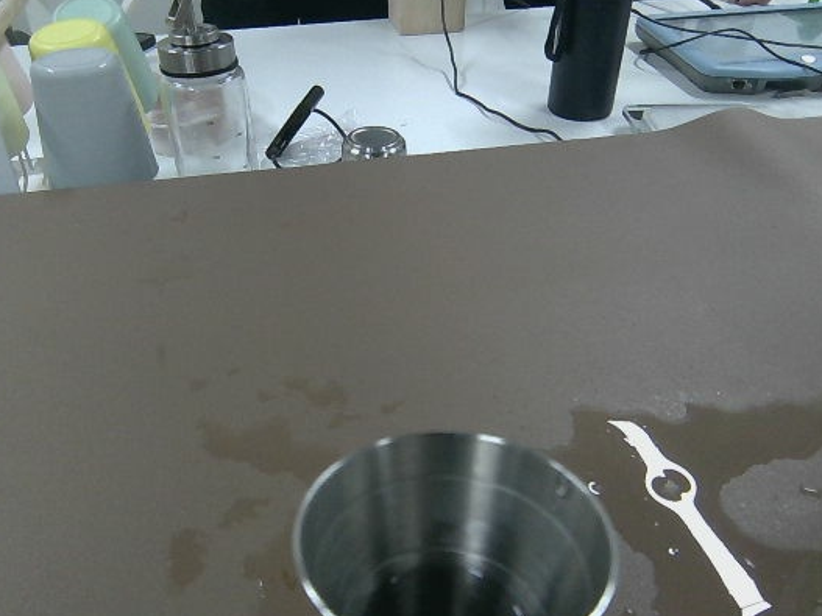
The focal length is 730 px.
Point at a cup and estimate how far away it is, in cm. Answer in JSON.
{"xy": [454, 557], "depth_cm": 19.4}
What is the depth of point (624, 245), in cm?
39.5
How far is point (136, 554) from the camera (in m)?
0.247
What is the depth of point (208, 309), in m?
0.355
